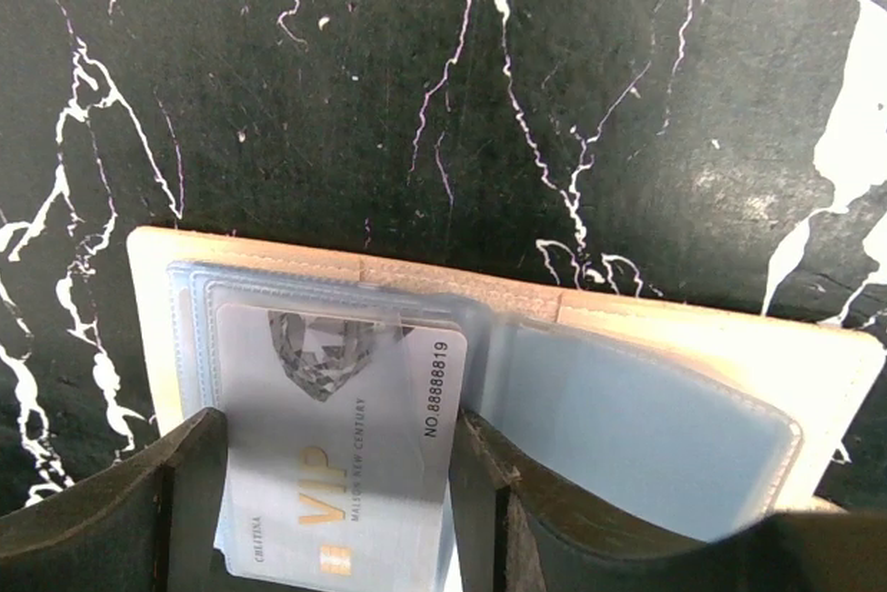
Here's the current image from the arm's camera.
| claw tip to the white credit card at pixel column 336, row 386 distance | 0.014 meters |
